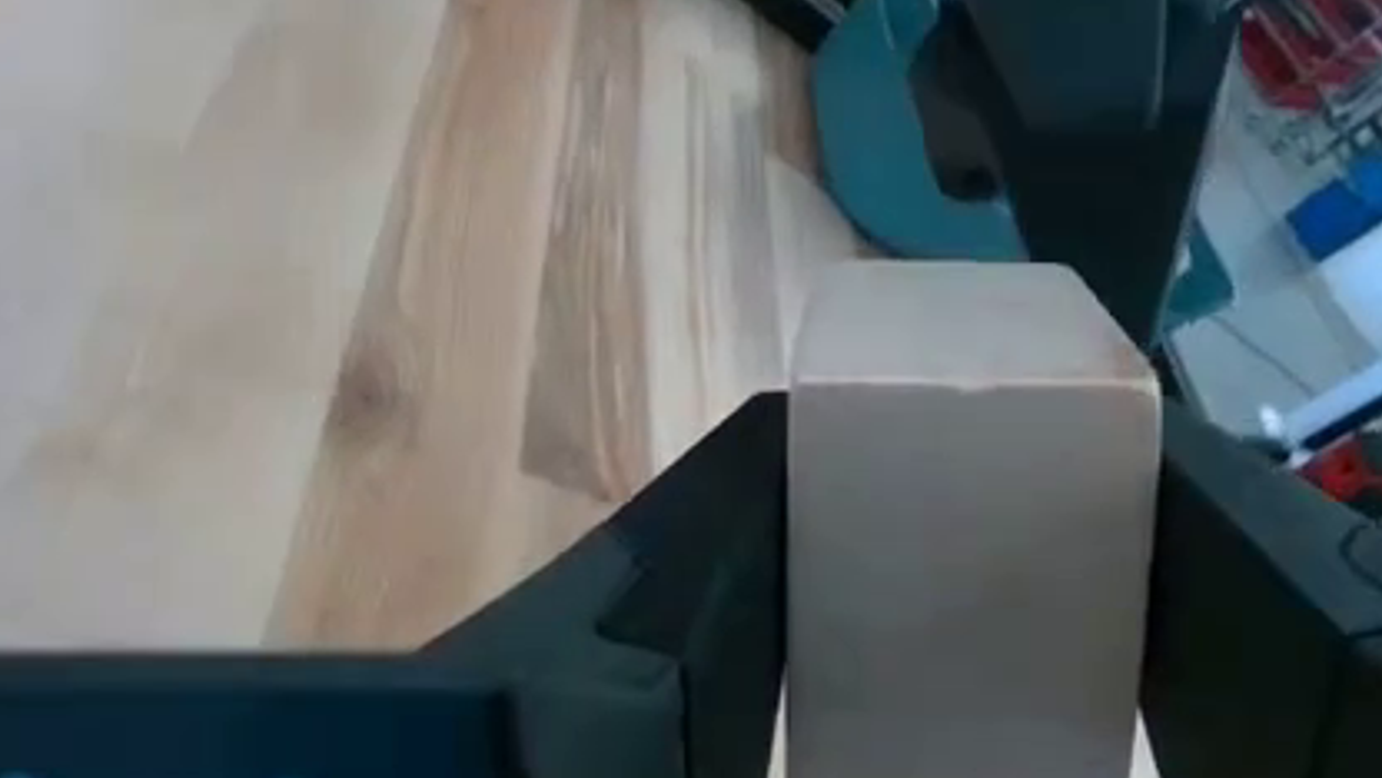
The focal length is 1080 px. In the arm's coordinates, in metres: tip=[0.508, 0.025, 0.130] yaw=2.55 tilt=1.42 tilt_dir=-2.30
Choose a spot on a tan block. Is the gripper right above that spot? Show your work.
Tan block: pixel (968, 500)
Spot straight below the gripper: (936, 433)
Offset right in the image ≈ -0.007 m, ignoring height (the point only appears right of the landing spot because of the viewpoint)
Offset up in the image ≈ -0.020 m
Image right, in the arm's axes = (cos(yaw), sin(yaw)) = (cos(2.55), sin(2.55)) = (-0.830, 0.558)
Image up, in the arm's axes = (-sin(yaw), cos(yaw)) = (-0.558, -0.830)
Move = offset right · image right + offset up · image up = -0.007 · (-0.830, 0.558) + (-0.020) · (-0.558, -0.830) = (0.017, 0.013) m
Target = tip + move = (0.508, 0.025) + (0.017, 0.013) = (0.525, 0.038) m
Length of the move = √(0.017² + 0.013²) = 0.021 m
Lined up (within 0.02 m)? 0.021 ≥ 0.02, so no
